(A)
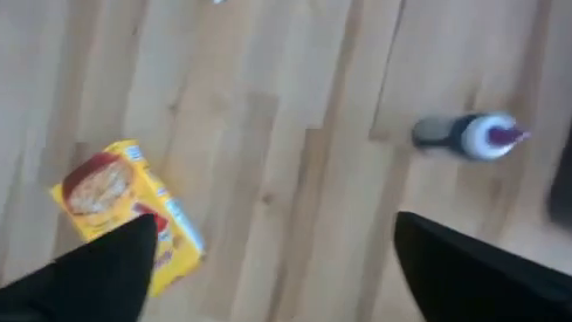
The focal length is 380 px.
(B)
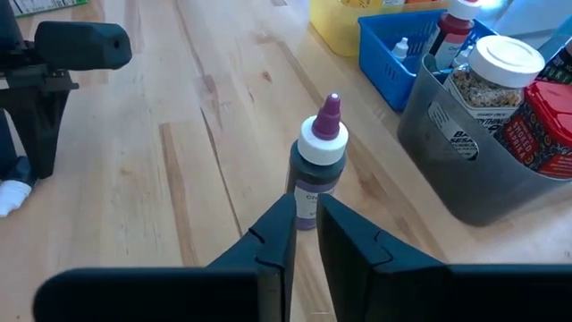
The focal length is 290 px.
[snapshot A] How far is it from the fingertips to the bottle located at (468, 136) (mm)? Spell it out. two hundred nine millimetres
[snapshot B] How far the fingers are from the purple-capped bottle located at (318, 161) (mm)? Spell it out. fifty-seven millimetres
